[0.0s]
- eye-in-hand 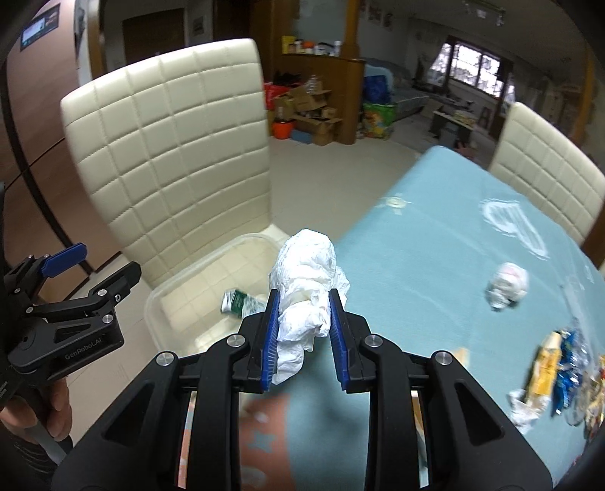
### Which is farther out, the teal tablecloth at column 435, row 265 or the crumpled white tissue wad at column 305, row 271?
The teal tablecloth.

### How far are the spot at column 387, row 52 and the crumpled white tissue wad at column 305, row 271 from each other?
About 500.0 centimeters.

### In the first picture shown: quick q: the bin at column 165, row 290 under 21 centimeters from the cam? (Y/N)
N.

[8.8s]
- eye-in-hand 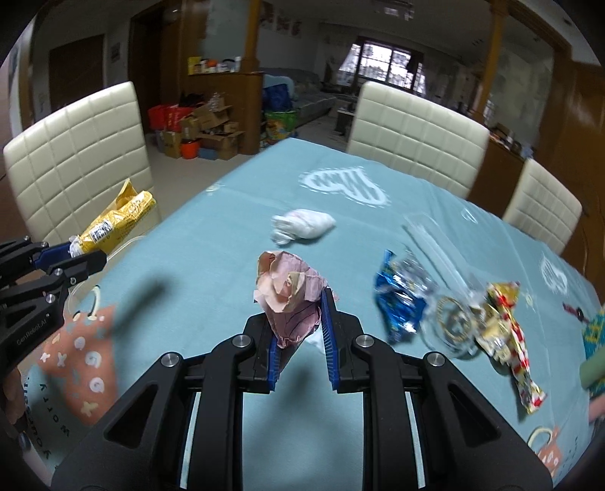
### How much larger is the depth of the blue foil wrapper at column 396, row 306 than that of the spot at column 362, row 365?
About 14.8 centimeters.

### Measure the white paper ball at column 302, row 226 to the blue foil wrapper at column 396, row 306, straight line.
About 14.2 centimeters.

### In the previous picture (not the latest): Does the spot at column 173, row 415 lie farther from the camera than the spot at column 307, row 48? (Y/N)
N.

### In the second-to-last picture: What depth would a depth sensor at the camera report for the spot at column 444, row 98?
About 358.5 centimeters.

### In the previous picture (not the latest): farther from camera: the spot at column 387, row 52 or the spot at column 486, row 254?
The spot at column 387, row 52.

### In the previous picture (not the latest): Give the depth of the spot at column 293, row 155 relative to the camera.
About 190.7 centimeters.

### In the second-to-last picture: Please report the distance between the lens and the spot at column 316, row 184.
About 161.0 centimeters.

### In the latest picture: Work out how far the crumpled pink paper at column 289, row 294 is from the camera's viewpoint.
About 9.0 centimeters.

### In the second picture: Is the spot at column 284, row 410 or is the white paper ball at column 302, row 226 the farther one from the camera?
The white paper ball at column 302, row 226.

